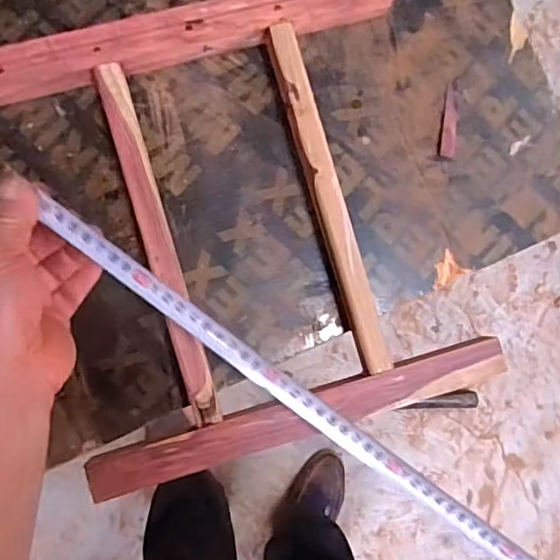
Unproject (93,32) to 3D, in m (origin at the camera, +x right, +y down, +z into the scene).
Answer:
(-0.139, -0.184, 0.447)

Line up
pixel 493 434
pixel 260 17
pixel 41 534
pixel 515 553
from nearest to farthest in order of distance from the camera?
1. pixel 515 553
2. pixel 260 17
3. pixel 41 534
4. pixel 493 434

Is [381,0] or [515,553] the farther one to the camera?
[381,0]

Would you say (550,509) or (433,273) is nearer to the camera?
(433,273)

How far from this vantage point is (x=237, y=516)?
45.58 inches

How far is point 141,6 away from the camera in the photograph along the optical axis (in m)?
0.48

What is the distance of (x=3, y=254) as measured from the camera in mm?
314

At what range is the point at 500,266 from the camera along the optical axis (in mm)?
1232

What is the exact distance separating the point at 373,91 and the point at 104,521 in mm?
998

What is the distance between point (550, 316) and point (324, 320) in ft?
3.06

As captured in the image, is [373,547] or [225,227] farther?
[373,547]

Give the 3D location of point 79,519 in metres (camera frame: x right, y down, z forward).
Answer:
(-0.386, 0.463, 1.135)

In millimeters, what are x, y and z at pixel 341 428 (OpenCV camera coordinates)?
(40, 96, 378)

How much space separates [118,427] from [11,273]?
186 millimetres

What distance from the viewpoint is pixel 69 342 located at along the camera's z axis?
351 millimetres

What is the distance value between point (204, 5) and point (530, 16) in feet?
3.35

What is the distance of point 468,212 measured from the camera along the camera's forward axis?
1.632 feet

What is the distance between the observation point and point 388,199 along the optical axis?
489 mm

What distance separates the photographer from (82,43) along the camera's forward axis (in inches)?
17.58

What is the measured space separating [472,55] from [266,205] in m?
0.22

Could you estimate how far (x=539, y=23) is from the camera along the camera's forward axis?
1234mm

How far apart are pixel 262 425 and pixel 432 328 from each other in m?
0.84

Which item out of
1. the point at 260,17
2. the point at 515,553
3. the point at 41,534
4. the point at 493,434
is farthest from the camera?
the point at 493,434
